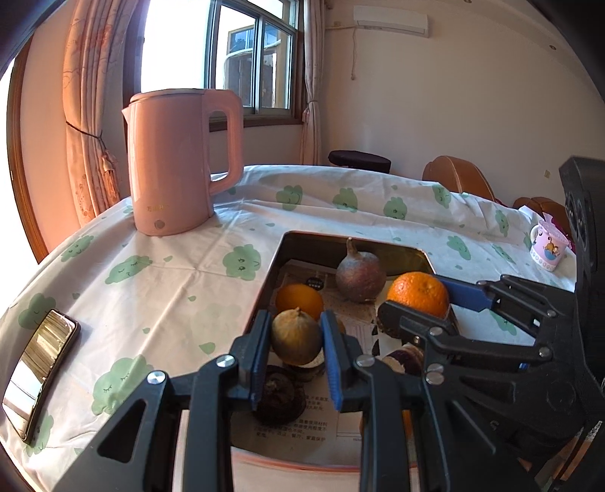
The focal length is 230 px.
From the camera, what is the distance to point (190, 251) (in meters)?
0.272

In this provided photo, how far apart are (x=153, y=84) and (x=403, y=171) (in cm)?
238.3

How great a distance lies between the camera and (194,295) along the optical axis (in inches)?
8.22

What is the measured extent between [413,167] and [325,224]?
236.9 centimetres

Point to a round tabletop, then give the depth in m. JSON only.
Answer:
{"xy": [181, 273], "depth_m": 0.236}

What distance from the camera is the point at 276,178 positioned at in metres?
0.395

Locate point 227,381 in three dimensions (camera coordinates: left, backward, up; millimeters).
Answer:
(23, -69, -42)

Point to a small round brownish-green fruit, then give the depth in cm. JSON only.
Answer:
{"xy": [297, 334], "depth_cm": 10.2}

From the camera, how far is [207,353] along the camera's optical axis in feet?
0.523

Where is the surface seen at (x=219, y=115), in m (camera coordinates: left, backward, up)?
(0.477, -1.183, 0.895)

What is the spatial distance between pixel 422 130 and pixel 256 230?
2.448 m

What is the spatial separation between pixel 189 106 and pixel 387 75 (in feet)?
8.167

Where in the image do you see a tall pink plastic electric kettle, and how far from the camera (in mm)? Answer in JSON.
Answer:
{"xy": [177, 166], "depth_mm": 273}

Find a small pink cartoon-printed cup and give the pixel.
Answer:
[548, 248]

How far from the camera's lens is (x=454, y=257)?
29.3 centimetres

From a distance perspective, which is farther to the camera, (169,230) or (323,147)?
(323,147)

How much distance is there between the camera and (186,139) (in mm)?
261

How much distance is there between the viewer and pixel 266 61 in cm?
142.9

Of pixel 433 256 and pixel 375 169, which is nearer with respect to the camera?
pixel 433 256

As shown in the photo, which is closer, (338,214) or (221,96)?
(221,96)

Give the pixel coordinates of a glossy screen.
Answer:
(38, 371)

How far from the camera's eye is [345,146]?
7.594ft
